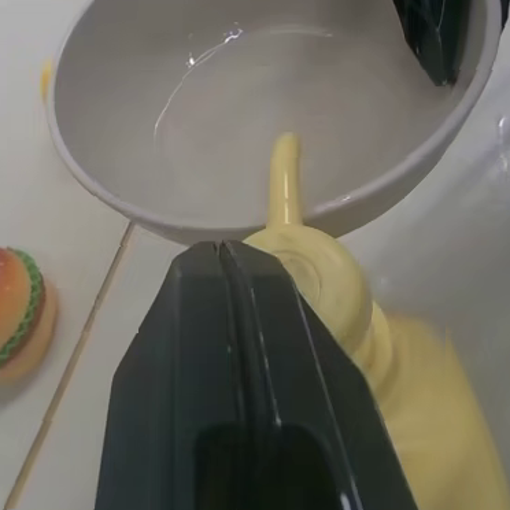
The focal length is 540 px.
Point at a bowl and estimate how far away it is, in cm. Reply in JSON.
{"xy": [251, 30], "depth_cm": 20.9}
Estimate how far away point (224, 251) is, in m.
0.083
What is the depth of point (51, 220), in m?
0.384
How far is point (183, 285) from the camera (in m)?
0.073
